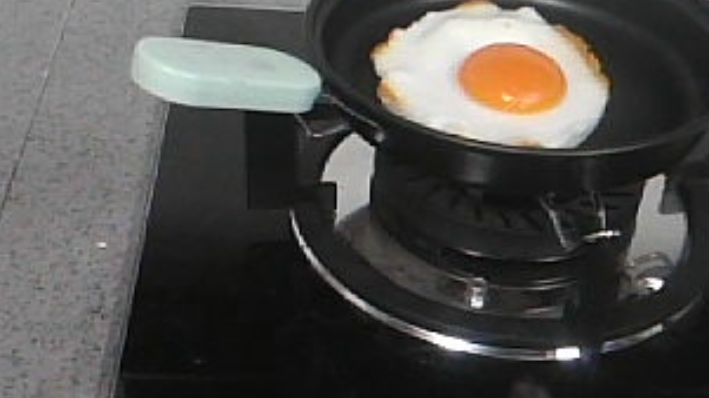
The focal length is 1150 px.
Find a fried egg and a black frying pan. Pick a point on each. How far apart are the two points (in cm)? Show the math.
Fried egg: at (479, 69), depth ≈ 43.4 cm
Black frying pan: at (667, 45), depth ≈ 46.2 cm
Gap across the image ≈ 7.9 cm
Depth gap = 46.2 - 43.4 = 2.8 cm
Distance = √(gap across the image² + depth gap²) = √(7.9² + 2.8²) = 8.4 cm
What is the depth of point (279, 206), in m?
0.464
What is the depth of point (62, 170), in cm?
50.4
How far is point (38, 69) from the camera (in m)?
0.564
